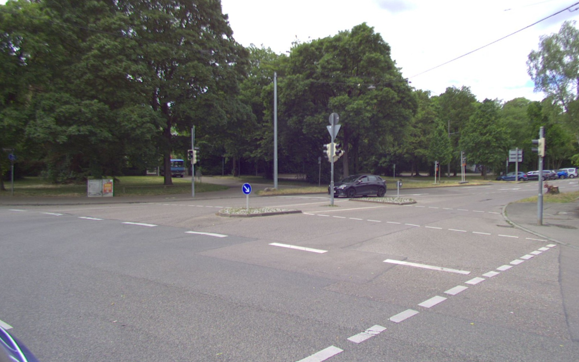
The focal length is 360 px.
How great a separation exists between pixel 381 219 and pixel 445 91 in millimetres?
54531

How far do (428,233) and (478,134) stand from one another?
4631cm

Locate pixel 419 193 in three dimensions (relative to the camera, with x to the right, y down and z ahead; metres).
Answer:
(10.48, 0.93, 28.69)

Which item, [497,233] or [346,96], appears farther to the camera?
[346,96]

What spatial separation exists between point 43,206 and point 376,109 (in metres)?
21.9

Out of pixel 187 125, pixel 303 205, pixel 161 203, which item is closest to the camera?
pixel 303 205

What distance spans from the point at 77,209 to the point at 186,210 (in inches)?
207

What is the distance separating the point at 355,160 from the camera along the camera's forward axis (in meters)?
44.7

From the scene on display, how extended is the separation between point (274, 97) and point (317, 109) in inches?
181

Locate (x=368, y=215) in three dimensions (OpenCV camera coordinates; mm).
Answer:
(3057, 1289, 13849)

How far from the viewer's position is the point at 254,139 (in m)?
47.8

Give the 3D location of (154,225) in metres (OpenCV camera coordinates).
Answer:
(-4.06, 1.31, 11.27)

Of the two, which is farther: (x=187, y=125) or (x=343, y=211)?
(x=187, y=125)

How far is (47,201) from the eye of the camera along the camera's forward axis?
21255 millimetres

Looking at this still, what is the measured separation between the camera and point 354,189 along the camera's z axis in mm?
22855

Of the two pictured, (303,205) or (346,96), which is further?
(346,96)

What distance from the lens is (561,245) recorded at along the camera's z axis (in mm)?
8562

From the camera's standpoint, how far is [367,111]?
2708 cm

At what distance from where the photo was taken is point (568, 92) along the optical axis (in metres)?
26.6

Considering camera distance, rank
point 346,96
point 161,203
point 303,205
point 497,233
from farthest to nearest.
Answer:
point 346,96, point 161,203, point 303,205, point 497,233

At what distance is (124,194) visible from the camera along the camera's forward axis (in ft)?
81.3

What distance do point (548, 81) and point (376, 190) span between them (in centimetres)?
1803

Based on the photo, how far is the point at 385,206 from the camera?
1772 cm
